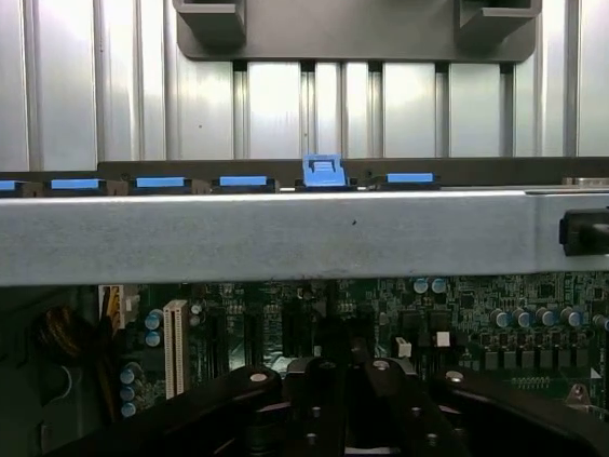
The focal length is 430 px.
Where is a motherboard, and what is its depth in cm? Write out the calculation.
Pixel: (532, 332)
Endpoints: (122, 348), (606, 340)
Size in the image = √((606 - 122)² + (348 - 340)²) = 484 px
True size ≈ 27.4 cm
Depth = focal length · true size / size in the image = 430 · 27.4 / 484 = 24.3 cm
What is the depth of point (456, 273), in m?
0.085
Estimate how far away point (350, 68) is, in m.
0.251
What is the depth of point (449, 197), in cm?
8.4
